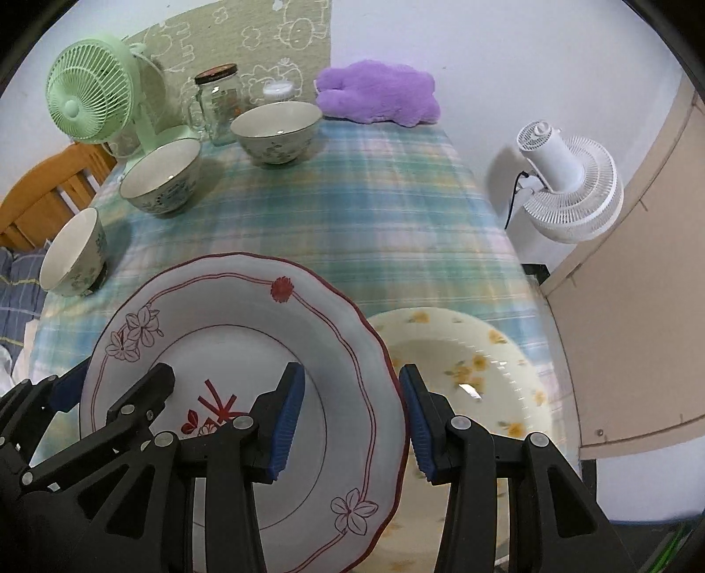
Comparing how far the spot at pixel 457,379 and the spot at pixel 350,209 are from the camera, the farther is the spot at pixel 350,209.
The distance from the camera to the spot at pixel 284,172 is 33 cm.
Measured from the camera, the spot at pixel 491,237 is 29 cm away.
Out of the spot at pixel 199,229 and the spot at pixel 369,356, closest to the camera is the spot at pixel 369,356.
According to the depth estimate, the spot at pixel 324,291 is 12 cm from the camera.
